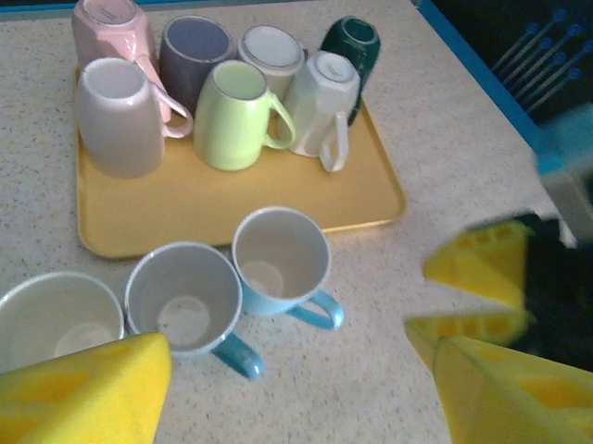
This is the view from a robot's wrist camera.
Stitching this image onto the left end of a panorama, would the yellow tray located at (188, 201) sit nearer the stitch line than the far edge?
No

If the pale blue-grey mug located at (281, 249) drifted to the left in the image, would it gain clearance from the pink mug located at (109, 28)?
No

If we want the white mug located at (122, 127) and the lime-green mug located at (235, 102) less likely to touch, which way should the lime-green mug located at (235, 102) be nudged sideways in the picture, left or right?
Right

If x increases rightward in the image, is the image x of the lime-green mug located at (235, 102) minus the image x of the white mug located at (122, 127) negative or positive?
Positive

If a robot told to pick up whichever of the pink mug located at (109, 28) or the pale blue-grey mug located at (281, 249) is on the left grabbed the wrong one, which did it grab?
The pale blue-grey mug

